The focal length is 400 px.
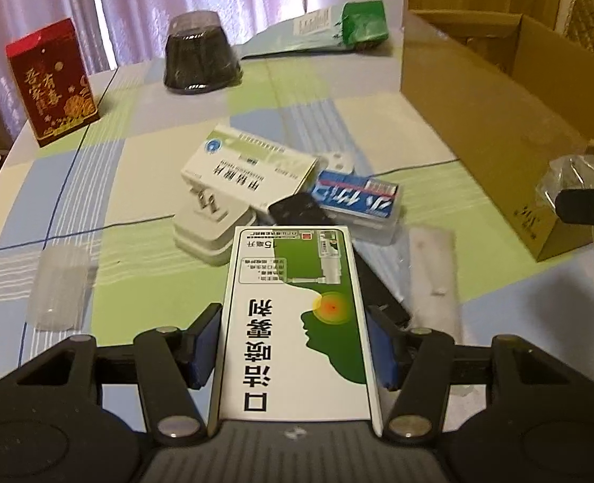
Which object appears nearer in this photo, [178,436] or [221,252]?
[178,436]

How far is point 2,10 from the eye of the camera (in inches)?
39.39

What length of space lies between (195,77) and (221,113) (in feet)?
0.31

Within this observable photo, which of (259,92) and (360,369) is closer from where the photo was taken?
(360,369)

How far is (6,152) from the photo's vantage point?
1.38 meters

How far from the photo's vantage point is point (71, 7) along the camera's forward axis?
1117 millimetres

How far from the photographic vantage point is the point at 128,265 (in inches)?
13.23

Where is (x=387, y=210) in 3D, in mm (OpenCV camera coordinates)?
(76, -26, 327)

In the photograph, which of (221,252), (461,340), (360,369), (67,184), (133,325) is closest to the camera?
(360,369)

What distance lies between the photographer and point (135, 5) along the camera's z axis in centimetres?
121.7

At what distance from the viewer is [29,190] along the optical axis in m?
0.42

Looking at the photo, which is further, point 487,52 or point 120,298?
point 487,52

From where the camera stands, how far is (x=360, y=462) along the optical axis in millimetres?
56

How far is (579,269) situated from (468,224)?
121 millimetres

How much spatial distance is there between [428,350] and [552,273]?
0.29 metres

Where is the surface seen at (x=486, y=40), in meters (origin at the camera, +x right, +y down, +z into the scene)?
(0.279, -0.290, 0.477)

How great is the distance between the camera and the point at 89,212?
387 mm

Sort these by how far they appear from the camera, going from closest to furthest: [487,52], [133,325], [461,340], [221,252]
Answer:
[461,340]
[133,325]
[221,252]
[487,52]

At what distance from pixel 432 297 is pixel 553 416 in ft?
0.75

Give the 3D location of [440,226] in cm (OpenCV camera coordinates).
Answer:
(13.3, -1.3, 35.3)

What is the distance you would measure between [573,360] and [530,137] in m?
0.19

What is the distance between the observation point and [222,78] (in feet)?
1.82

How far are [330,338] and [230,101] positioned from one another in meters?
0.47
